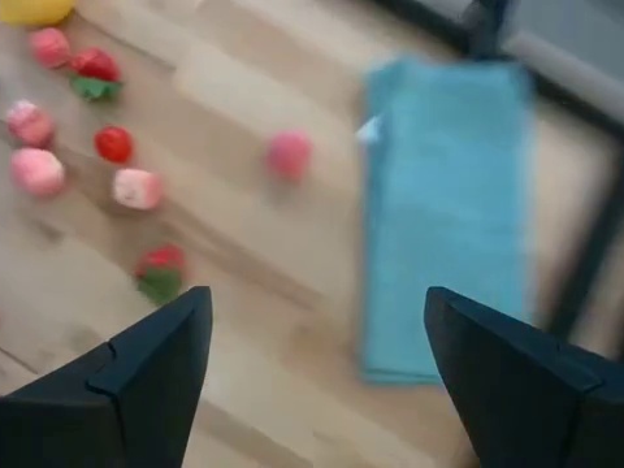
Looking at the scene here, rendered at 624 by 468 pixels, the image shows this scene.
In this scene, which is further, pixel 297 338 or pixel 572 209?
pixel 572 209

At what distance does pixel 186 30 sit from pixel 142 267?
0.184 meters

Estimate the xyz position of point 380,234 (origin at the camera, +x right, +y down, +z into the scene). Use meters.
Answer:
(0.047, 0.000, 0.298)

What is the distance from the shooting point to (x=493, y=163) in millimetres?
317

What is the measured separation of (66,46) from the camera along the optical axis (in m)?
0.292

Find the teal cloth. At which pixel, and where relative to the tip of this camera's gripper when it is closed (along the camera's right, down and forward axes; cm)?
(445, 215), offset (9.0, -3.1, 19.8)

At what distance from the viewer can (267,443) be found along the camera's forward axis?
0.920 ft

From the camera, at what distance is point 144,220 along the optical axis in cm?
29.3

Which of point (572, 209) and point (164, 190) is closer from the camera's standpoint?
point (164, 190)

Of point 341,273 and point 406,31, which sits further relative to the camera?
point 406,31

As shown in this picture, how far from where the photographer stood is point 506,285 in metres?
0.305

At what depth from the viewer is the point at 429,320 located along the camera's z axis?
109mm

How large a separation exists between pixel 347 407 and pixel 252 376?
0.068 metres

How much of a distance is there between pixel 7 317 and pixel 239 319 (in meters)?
0.157

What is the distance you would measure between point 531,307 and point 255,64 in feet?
0.882

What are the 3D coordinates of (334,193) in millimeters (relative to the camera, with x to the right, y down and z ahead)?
(16, -30, 310)

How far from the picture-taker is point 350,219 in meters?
0.309

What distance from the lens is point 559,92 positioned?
0.328 meters
